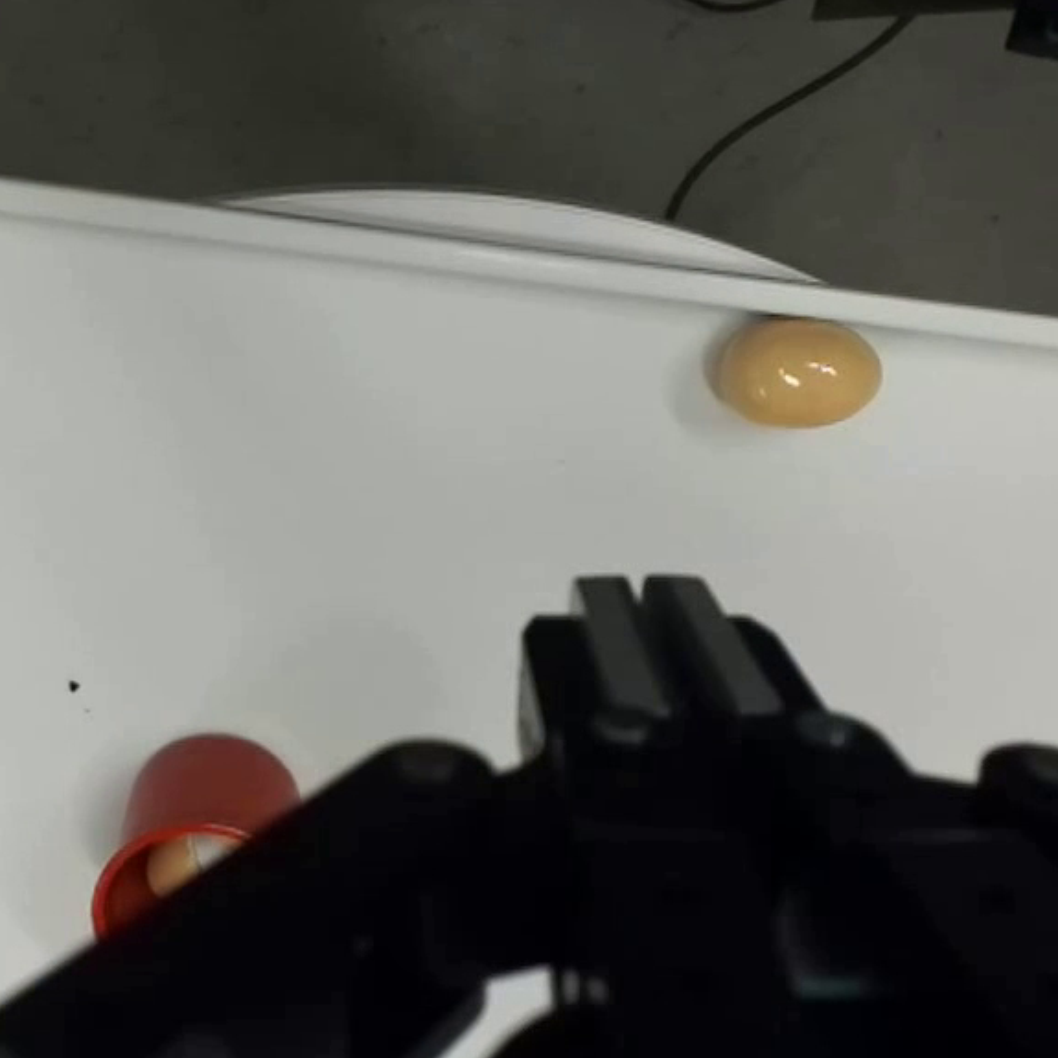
Would a gripper nudging the brown egg at 801,365 straight to the image's closest side edge push it right or left?
Right.

Where should a text box go to avoid covering the white tray at 205,457, right or left?
Right.

